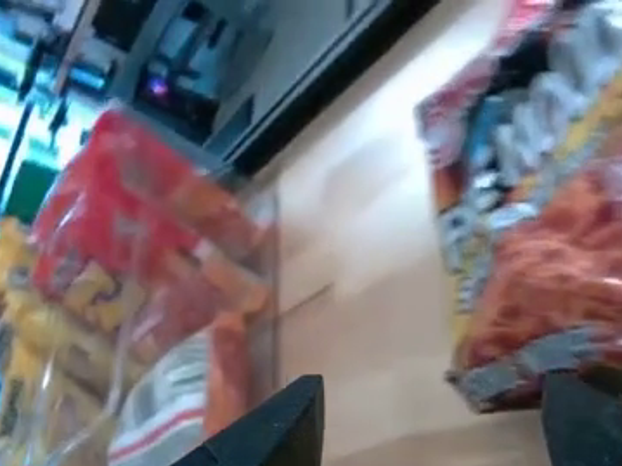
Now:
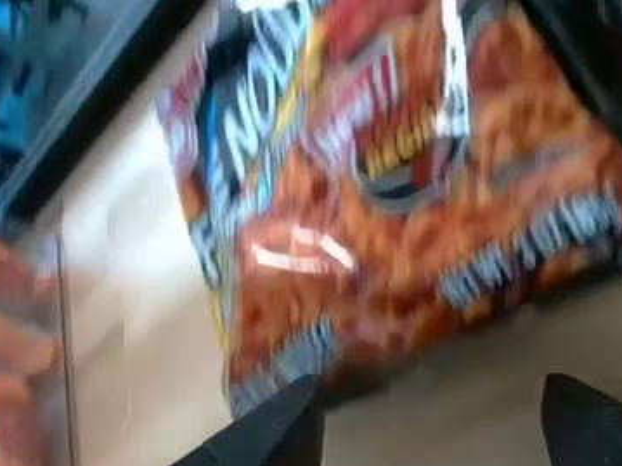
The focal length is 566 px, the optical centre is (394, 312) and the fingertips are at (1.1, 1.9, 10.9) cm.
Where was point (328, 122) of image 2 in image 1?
out of view
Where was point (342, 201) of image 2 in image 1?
out of view
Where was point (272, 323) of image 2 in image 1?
[529, 321]
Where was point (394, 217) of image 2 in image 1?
out of view
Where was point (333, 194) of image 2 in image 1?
out of view
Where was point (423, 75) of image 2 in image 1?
out of view
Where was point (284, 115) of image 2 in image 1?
[576, 138]
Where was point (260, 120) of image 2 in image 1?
[545, 137]
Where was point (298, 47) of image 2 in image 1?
[605, 79]
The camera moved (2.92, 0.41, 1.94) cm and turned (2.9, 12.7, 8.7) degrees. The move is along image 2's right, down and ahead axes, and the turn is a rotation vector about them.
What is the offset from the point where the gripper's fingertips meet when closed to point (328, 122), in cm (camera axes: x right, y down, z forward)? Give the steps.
In image 1: out of view, so can't triangulate
Depth by eye ≈ 10.5 cm
Right of the camera = (x − centre x) × depth / focal length = (328 − 394) × 10.5 / 566 = -1.2 cm
Down from the camera = (y − centre y) × depth / focal length = (122 − 312) × 10.5 / 566 = -3.5 cm
From the fingertips = (right, down, depth) − fingertips = (-1.2, -3.5, 10.5) − (1.1, 1.9, 10.9) = (-2.3, -5.4, -0.4) cm
Between the fingers? no
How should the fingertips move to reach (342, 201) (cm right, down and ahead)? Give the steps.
In image 1: out of view, so can't triangulate
Depth by eye ≈ 10.4 cm
Right of the camera = (x − centre x) × depth / focal length = (342 − 394) × 10.4 / 566 = -1.0 cm
Down from the camera = (y − centre y) × depth / focal length = (201 − 312) × 10.4 / 566 = -2.0 cm
From the fingertips = (right, down, depth) − fingertips = (-1.0, -2.0, 10.4) − (1.1, 1.9, 10.9) = (-2.1, -3.9, -0.5) cm
Between the fingers? no
